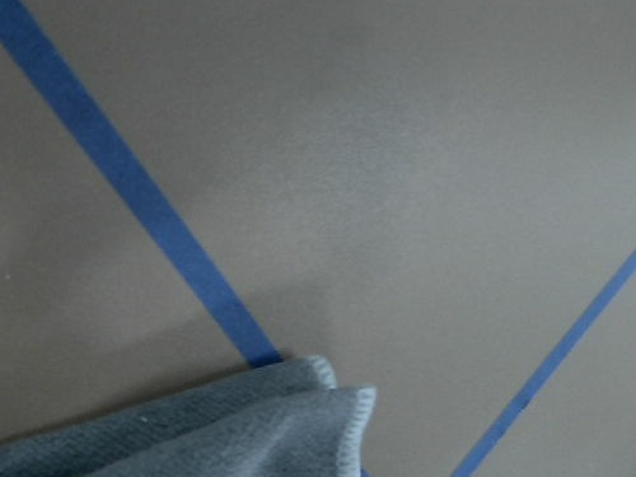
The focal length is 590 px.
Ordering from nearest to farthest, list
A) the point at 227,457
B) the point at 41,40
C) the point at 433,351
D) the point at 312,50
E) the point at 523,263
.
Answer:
the point at 41,40 < the point at 227,457 < the point at 312,50 < the point at 433,351 < the point at 523,263

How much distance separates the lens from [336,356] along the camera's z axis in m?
0.213

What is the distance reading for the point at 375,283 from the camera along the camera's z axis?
0.218 m

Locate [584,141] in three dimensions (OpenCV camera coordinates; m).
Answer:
(0.120, -0.043, 0.271)

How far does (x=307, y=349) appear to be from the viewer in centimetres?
20.5

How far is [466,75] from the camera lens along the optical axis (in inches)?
8.94

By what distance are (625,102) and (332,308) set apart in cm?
18.1

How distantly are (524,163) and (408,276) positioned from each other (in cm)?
7.4

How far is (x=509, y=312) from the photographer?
10.24 inches

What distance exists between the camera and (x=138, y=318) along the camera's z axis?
0.171 meters

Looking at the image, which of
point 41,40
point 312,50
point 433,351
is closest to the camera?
point 41,40

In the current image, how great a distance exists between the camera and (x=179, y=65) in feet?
0.551

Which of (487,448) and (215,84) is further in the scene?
(487,448)

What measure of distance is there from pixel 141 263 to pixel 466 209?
0.428ft

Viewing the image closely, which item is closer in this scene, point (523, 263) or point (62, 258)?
point (62, 258)

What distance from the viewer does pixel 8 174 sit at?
148 mm

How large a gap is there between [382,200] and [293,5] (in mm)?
73

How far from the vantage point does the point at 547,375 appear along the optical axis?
281mm

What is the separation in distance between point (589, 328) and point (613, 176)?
0.075 meters

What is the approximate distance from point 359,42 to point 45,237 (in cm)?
11.7

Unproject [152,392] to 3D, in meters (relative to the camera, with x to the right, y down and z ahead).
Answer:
(-0.050, 0.047, 0.177)

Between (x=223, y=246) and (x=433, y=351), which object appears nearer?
(x=223, y=246)

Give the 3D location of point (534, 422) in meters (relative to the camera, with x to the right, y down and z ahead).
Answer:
(0.102, 0.087, 0.281)
